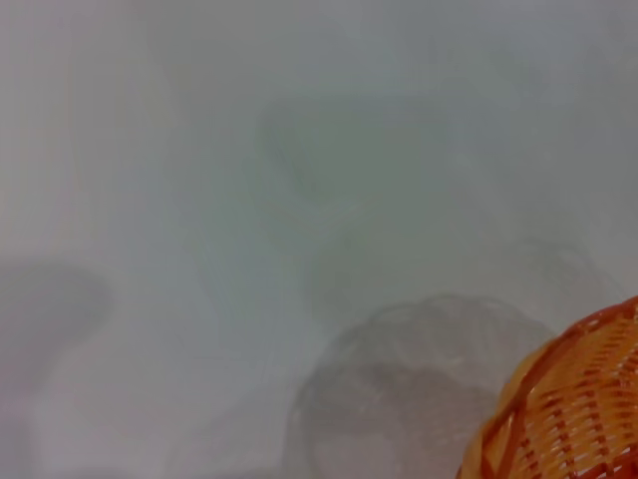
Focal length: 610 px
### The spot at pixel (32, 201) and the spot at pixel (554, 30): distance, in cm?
About 35.6 cm.

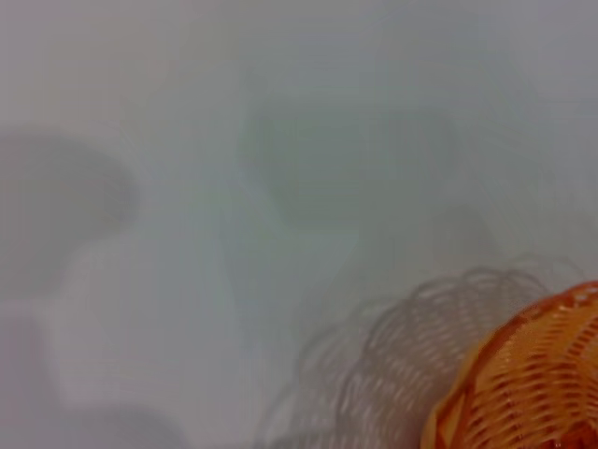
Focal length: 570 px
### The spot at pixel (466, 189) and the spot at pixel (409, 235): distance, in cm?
About 4.8 cm.

